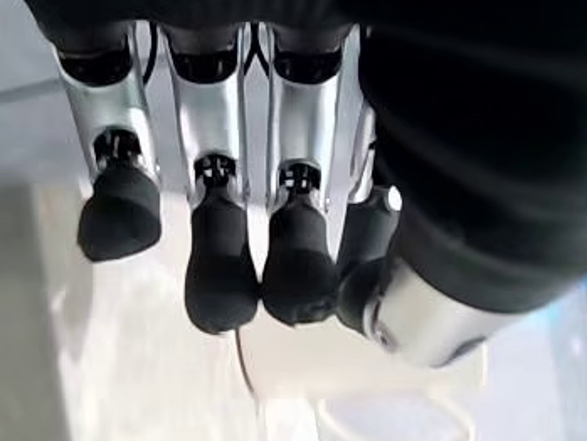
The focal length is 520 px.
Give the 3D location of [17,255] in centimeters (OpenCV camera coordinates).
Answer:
(-6.0, 0.8, 11.0)

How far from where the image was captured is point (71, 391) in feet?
0.369

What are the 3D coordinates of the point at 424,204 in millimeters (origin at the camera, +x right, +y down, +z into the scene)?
(18, -2, 73)

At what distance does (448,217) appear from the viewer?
0.234 feet

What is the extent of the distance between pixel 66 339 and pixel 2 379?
0.052 ft

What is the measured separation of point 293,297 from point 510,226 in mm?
67

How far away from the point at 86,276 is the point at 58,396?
0.095 ft

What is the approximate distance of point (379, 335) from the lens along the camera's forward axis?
0.112m

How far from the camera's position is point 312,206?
141mm

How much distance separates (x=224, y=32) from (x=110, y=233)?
51mm

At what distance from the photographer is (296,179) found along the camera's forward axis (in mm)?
141

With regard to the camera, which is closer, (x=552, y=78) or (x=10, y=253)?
(x=552, y=78)

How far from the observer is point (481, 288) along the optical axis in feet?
0.251

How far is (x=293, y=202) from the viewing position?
0.458 ft

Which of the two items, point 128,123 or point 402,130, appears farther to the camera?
point 128,123

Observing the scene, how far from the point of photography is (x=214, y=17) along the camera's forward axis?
7.4cm

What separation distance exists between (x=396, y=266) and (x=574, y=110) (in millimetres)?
44

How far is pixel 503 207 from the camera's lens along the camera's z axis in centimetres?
6.3

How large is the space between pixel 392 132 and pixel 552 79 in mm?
22

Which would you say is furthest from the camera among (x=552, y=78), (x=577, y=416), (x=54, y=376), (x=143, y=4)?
(x=577, y=416)

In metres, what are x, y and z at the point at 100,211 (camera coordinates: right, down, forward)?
(-0.044, -0.002, 0.116)

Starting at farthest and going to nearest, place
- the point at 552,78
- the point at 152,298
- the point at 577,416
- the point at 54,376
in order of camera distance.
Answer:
the point at 577,416
the point at 152,298
the point at 54,376
the point at 552,78

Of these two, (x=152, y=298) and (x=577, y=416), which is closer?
(x=152, y=298)
